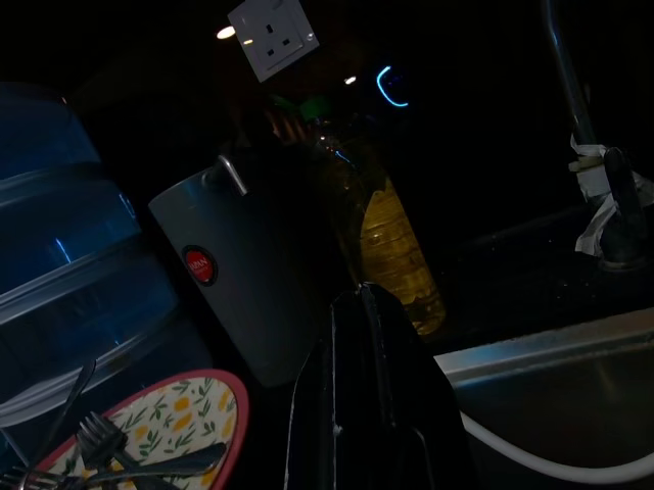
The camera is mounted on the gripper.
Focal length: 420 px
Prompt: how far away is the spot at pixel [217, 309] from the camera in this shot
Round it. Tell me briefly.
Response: 46 cm or so.

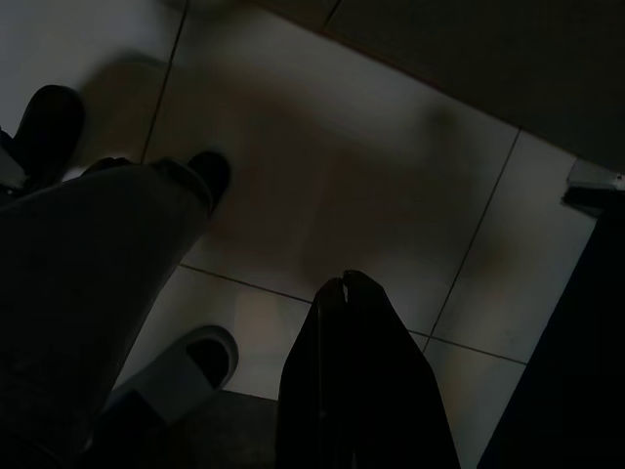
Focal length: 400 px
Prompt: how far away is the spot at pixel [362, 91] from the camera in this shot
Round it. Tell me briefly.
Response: 59 cm or so.

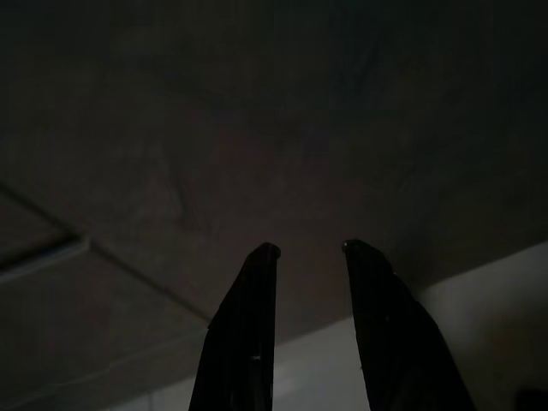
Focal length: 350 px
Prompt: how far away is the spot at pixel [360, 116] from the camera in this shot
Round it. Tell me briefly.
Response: 22 cm or so.

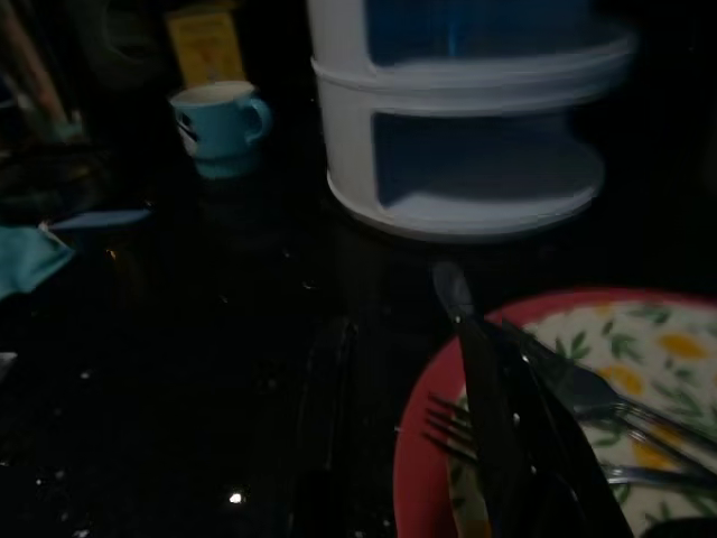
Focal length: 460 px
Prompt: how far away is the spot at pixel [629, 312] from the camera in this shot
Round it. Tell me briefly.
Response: 24 cm or so.

